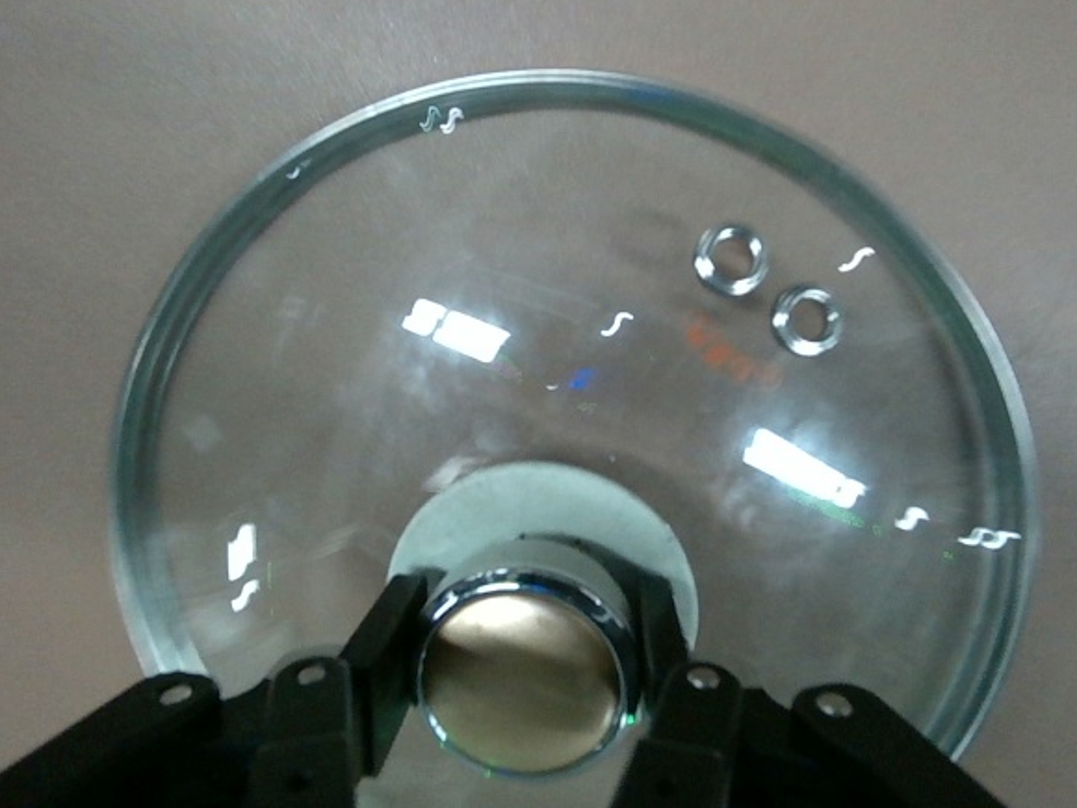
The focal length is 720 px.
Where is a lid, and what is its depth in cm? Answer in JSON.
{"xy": [602, 277], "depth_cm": 17.8}
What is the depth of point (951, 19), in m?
0.166
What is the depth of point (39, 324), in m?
0.192
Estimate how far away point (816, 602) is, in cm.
19.0
